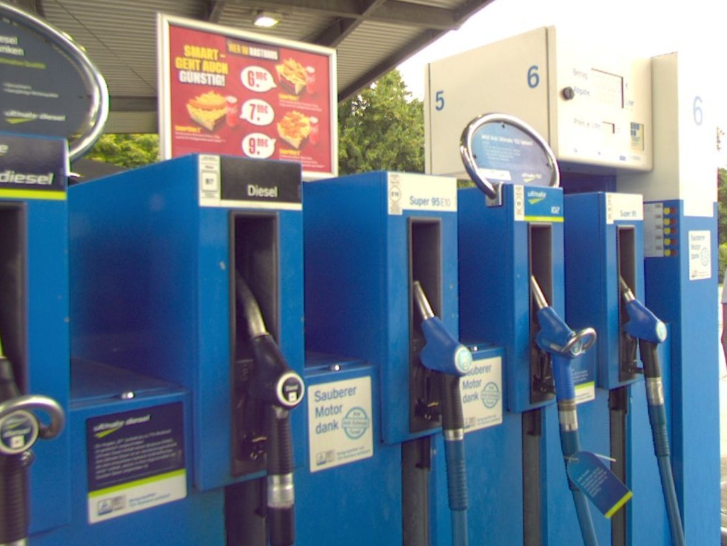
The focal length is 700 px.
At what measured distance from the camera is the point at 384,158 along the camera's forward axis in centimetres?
162

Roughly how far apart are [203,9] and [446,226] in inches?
29.9

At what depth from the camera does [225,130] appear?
143cm

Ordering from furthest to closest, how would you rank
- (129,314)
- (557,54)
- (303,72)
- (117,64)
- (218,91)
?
1. (129,314)
2. (557,54)
3. (303,72)
4. (218,91)
5. (117,64)

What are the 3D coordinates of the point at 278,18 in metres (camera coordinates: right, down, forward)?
(-0.19, -0.55, 1.58)

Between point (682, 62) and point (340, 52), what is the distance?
3.90ft

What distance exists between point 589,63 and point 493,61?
28cm

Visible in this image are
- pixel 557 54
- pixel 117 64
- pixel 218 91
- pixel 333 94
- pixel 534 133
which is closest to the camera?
pixel 117 64

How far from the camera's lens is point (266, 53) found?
143cm

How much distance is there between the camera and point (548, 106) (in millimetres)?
1839

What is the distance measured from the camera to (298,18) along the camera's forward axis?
4.47ft

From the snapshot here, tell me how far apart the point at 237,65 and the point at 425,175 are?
0.48 m

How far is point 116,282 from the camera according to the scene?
2.25m

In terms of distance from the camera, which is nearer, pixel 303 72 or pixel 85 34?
pixel 85 34

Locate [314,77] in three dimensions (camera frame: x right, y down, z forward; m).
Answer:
(-0.11, -0.42, 1.55)

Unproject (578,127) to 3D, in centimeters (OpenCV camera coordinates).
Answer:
(54, -35, 173)

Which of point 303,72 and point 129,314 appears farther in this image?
point 129,314

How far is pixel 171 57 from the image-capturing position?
56.6 inches

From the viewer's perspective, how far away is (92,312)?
234 cm

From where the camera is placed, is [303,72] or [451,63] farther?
[451,63]

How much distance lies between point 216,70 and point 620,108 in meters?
1.02

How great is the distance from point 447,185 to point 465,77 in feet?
1.86

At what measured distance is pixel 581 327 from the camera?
14.6 meters
